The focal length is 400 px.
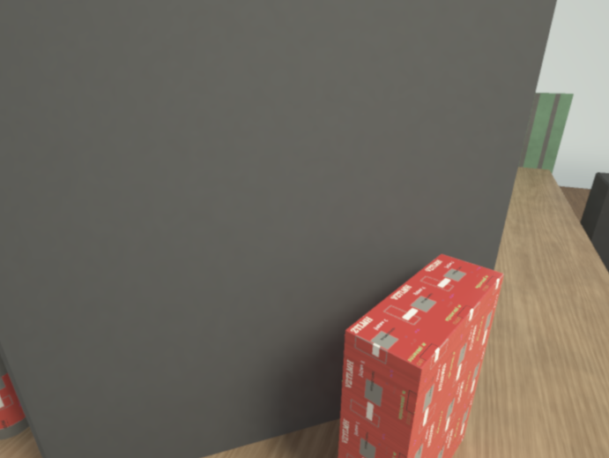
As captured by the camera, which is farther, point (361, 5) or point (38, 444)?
point (38, 444)

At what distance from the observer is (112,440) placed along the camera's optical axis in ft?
1.203

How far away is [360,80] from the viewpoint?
0.316 meters

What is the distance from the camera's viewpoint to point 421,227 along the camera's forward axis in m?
0.392

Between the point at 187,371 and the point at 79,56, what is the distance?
26.6 cm

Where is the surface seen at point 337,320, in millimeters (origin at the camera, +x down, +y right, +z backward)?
(92, 33, -402)

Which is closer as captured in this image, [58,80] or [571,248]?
[58,80]

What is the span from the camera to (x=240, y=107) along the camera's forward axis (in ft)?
0.962

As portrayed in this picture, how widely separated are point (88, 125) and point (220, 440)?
1.079ft

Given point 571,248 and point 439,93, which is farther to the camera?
point 571,248

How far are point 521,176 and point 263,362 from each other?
1.299 m

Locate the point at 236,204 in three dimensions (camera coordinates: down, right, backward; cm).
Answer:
(-1.9, -5.4, -32.0)

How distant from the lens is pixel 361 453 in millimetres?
311

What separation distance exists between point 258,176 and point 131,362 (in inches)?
7.69

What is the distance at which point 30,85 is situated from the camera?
0.247m

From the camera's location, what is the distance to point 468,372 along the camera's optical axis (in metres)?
0.358

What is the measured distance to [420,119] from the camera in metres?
0.346
